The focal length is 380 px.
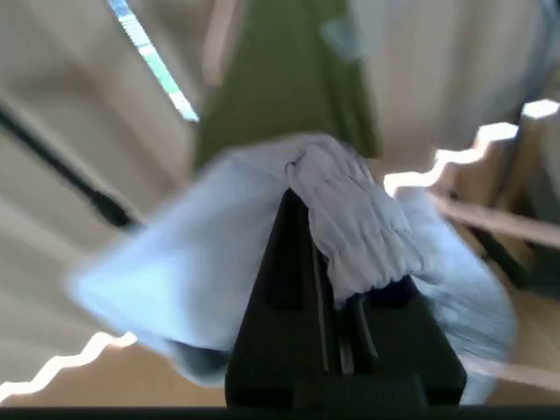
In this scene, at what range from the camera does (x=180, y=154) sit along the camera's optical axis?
0.76 meters

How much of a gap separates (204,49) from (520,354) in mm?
1050

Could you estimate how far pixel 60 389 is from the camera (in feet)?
3.98

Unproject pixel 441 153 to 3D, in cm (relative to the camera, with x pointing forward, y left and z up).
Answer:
(108.5, -47.1, 16.6)

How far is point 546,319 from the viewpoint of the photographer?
98.5 cm

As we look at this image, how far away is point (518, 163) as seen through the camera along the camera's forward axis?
44.47 inches

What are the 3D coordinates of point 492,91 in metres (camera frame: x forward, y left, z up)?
(0.951, -0.550, 0.306)

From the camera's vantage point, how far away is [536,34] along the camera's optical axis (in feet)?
2.80

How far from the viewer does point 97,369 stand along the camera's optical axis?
1210 millimetres

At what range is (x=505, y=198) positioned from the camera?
1092mm

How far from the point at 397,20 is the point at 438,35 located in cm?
12.2

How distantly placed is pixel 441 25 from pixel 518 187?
61.1cm

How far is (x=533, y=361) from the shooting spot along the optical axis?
95.6cm

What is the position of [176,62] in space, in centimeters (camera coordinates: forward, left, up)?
(62.2, 16.7, 24.1)

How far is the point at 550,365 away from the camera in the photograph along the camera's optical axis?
3.094ft
